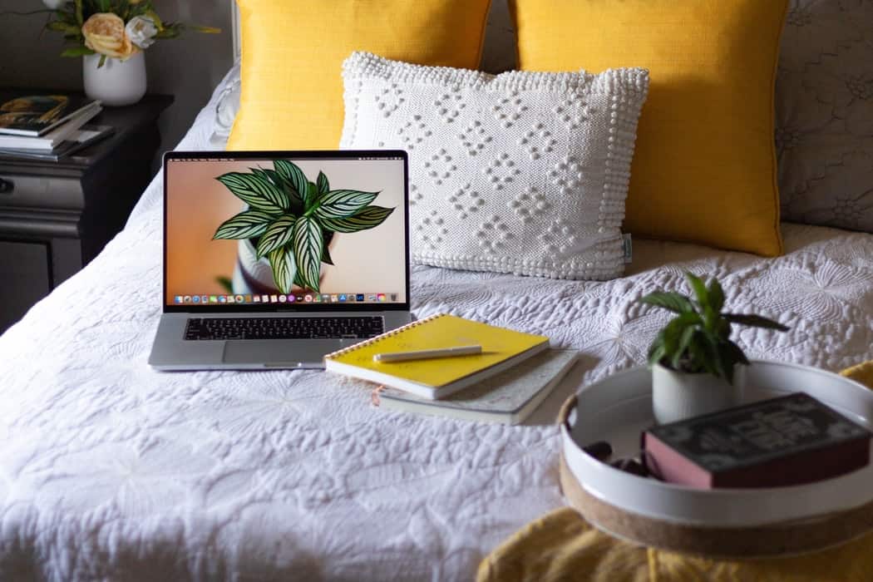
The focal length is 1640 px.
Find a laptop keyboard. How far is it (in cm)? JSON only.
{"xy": [283, 327], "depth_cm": 234.6}
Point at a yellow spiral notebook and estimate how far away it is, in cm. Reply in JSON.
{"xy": [436, 369], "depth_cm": 215.6}
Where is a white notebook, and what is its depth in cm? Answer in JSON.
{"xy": [492, 392], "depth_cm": 213.3}
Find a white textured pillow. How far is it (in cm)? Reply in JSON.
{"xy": [505, 162], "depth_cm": 250.7}
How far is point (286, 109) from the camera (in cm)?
276.8
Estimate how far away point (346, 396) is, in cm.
214.1
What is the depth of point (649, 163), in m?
2.63
